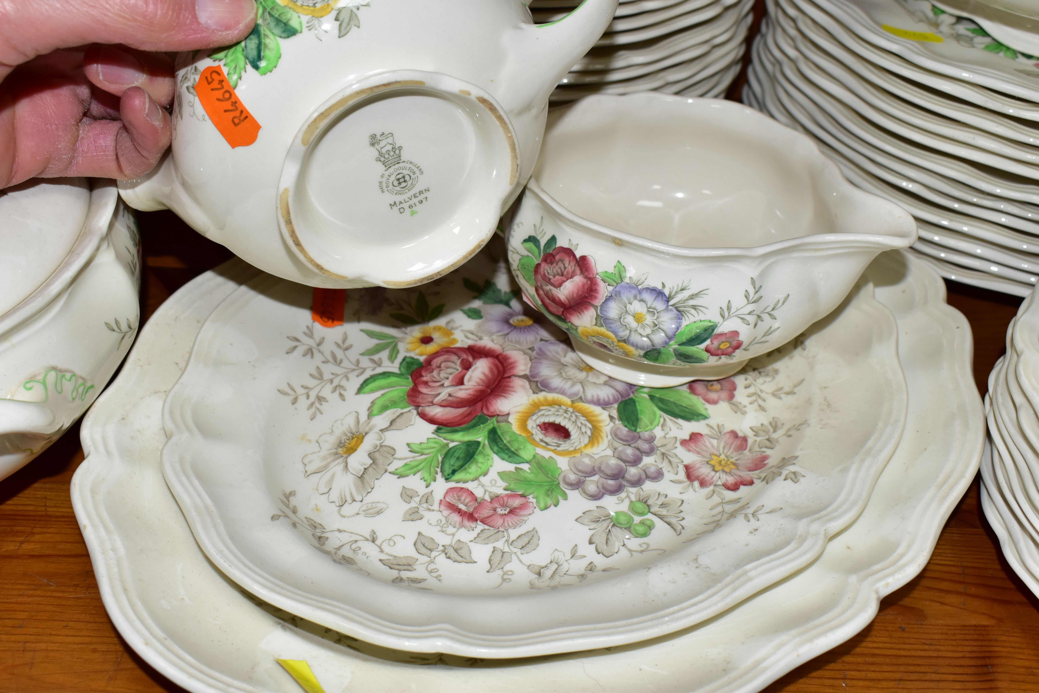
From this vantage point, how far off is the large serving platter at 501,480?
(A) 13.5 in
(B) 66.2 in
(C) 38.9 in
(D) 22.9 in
D

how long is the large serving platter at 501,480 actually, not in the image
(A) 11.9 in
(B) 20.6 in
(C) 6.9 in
A

